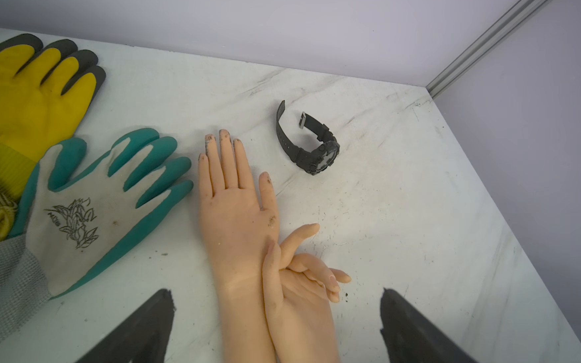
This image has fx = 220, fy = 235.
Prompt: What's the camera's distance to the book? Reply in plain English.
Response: I'd need a view that shows the book, and this one doesn't.

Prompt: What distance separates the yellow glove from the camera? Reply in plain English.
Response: Approximately 20.8 centimeters.

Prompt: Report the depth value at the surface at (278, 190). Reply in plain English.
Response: 30.8 centimeters.

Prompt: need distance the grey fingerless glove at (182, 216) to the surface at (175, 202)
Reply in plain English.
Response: This image doesn't seem to have a grey fingerless glove in it.

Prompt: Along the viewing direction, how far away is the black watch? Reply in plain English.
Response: About 30.1 centimeters from the camera.

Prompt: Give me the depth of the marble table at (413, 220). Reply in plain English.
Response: It's roughly 38.5 centimeters from the lens.

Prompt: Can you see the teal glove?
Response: Yes.

